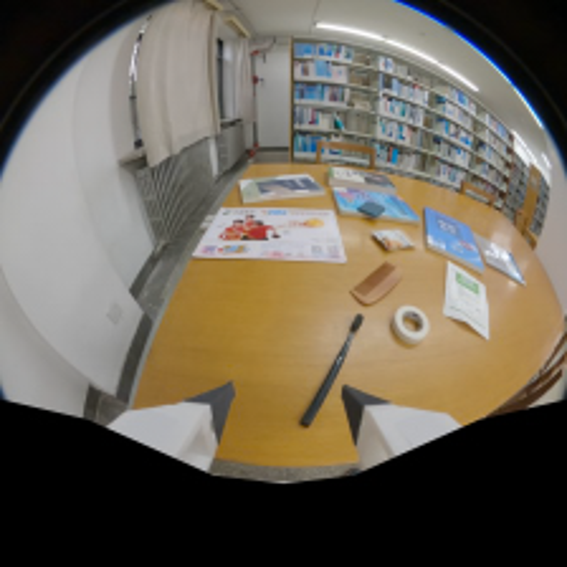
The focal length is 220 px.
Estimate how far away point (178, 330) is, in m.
0.319
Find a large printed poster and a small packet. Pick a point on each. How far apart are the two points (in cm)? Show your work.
Large printed poster: pixel (292, 234), depth ≈ 50.0 cm
Small packet: pixel (391, 241), depth ≈ 46.7 cm
Difference across the image ≈ 23.1 cm
Depth difference = 50.0 − 46.7 = 3.3 cm
Distance = √(difference across the image² + depth difference²) = √(23.1² + 3.3²) = 23.3 cm
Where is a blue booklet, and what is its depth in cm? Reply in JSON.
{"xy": [446, 234], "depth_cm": 51.4}
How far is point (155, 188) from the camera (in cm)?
125.5
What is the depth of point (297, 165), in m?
0.919
